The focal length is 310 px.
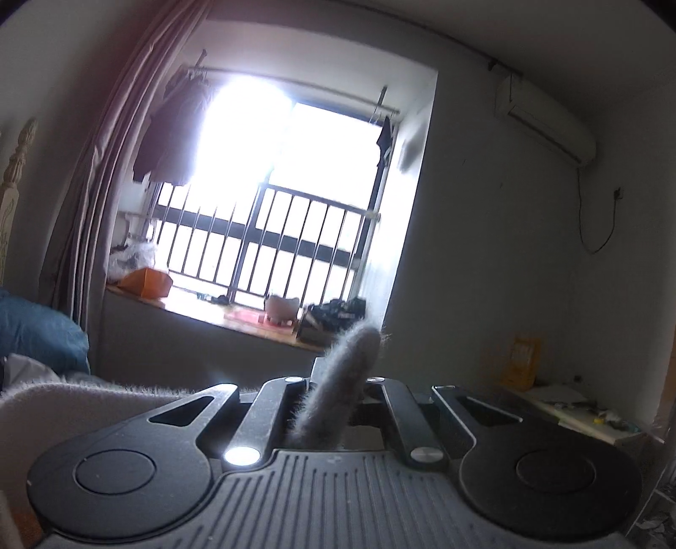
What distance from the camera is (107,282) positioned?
136.6cm

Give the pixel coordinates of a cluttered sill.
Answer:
(262, 325)

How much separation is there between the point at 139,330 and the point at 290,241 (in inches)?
44.42

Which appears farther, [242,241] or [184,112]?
[242,241]

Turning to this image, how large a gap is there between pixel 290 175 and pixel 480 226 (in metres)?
1.28

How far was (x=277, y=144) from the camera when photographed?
2.01 m

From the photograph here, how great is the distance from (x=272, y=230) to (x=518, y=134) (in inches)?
66.79

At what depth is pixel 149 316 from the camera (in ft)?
4.27

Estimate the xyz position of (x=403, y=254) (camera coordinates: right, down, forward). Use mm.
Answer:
(307, -159, 1430)

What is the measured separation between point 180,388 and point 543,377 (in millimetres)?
1944

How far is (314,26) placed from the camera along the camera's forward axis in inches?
51.58

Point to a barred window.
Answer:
(271, 228)

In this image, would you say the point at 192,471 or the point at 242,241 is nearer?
the point at 192,471

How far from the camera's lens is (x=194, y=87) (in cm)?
146.8

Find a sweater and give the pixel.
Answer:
[342,380]

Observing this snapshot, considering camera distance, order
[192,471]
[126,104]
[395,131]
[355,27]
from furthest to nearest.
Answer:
[395,131] → [355,27] → [126,104] → [192,471]

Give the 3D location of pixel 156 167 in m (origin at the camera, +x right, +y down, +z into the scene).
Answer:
(-1.009, -0.678, 1.471)

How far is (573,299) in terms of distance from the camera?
59.38 inches

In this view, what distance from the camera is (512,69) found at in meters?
1.43

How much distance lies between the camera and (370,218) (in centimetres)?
210.6
